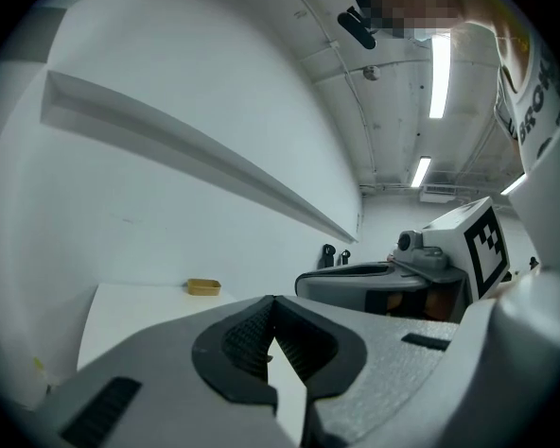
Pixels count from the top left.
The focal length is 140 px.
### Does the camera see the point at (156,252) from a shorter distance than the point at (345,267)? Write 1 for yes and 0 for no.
0

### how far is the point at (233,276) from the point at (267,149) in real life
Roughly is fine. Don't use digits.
eighty-nine centimetres

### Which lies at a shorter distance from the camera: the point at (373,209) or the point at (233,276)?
the point at (233,276)

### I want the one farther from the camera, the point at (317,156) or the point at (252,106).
the point at (317,156)

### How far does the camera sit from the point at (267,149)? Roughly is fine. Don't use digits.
ninety centimetres

